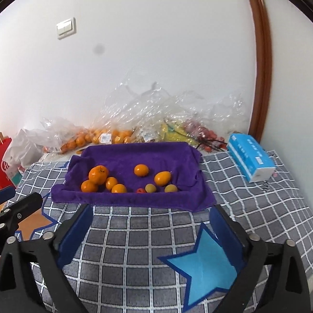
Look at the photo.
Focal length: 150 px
The image puts the purple towel seen at (134, 154) at a depth of 46.5 centimetres.
The additional distance from the camera to the spot at pixel (226, 138), beyond the oval orange fruit seen at (162, 178), is 17.0 centimetres.
Comparing the spot at pixel (172, 248) with the spot at pixel (38, 114), the nearer to the camera is the spot at pixel (172, 248).
